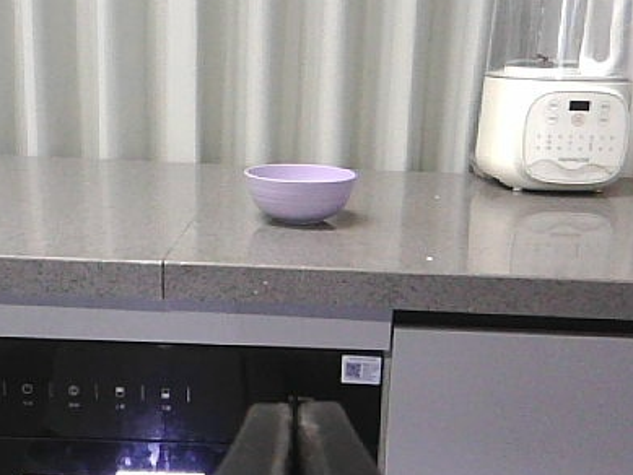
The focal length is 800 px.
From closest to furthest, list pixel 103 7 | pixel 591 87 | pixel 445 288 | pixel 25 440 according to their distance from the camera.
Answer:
pixel 445 288 → pixel 25 440 → pixel 591 87 → pixel 103 7

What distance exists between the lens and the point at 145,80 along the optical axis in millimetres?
1390

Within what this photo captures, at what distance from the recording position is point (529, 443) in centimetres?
81.5

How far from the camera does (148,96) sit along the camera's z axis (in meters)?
1.40

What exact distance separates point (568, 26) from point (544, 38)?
3.7 cm

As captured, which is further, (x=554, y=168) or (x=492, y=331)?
(x=554, y=168)

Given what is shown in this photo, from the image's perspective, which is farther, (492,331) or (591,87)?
(591,87)

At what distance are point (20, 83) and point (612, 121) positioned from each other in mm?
953

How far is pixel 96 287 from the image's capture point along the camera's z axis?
2.514ft

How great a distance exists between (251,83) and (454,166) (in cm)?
37.3

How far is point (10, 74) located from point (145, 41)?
244 mm

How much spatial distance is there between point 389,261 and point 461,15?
2.268ft

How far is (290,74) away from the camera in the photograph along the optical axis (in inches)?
54.04

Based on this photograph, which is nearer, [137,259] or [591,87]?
[137,259]

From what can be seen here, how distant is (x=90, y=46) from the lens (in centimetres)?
136.3

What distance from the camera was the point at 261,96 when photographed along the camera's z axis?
1.35 metres

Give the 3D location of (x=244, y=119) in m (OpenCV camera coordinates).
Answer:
(-0.122, -0.201, 1.381)

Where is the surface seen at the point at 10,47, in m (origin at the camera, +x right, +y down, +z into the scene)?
(-0.522, -0.324, 1.384)

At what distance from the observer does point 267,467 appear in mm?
94

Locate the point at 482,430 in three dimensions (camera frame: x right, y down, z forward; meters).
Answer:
(0.167, 0.194, 0.812)

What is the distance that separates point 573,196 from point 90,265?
72.9 cm

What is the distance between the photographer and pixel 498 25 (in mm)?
1288

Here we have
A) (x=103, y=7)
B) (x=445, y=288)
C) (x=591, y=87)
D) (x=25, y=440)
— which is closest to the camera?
(x=445, y=288)
